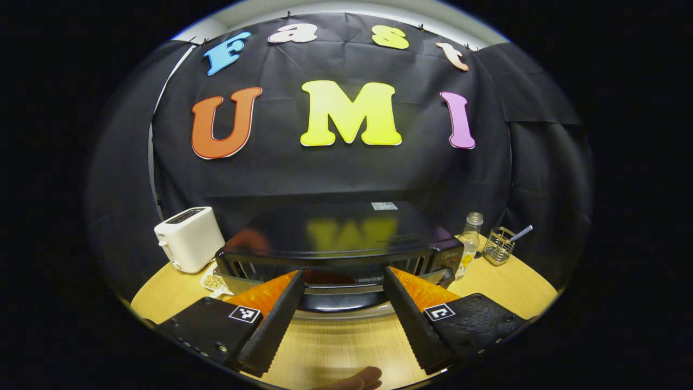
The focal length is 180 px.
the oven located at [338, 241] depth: 8 in
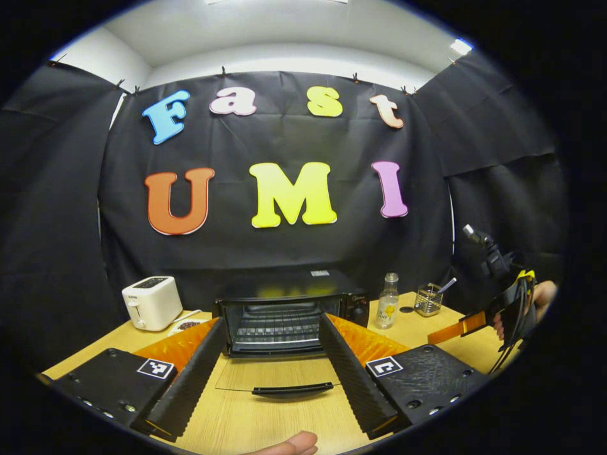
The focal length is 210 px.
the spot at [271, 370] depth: 13 in
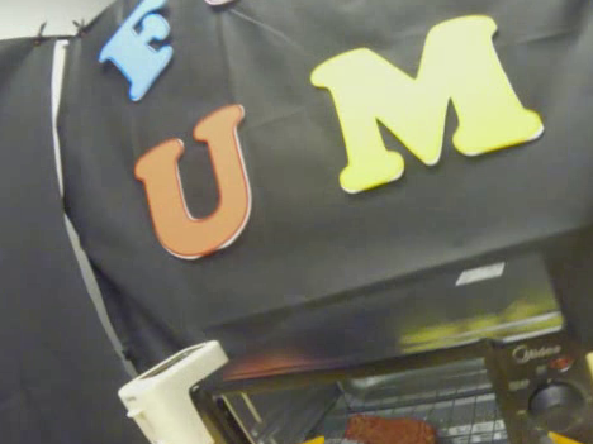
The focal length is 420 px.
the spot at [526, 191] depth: 23 in
